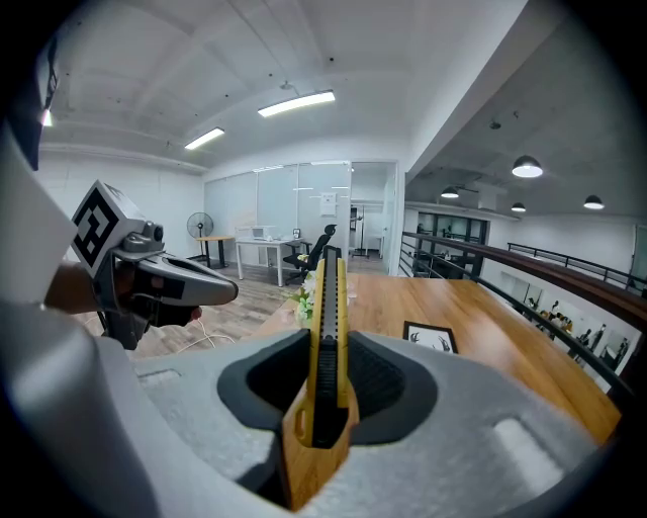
What's the straight distance from pixel <317, 216> over to pixel <223, 334>? Measure in metres.
2.66 metres.
From this vantage point, how far off is pixel <467, 256>? Measure in metres.
4.56 metres.
Quick one: depth of pixel <413, 202>? Measure in metres.
4.81 metres.
How far is pixel <317, 216> from where the picture was taken? Measure in metres.
3.18 metres.
Can you tell if pixel <417, 284> is more than 1 metre away from the camera? (Y/N)
N.
What depth would a depth sensor at the camera report for pixel <223, 334>? Measure in metres.
1.29 metres.
Pixel <256, 272> is how far from the camera? Measure in metres.
3.22 metres.
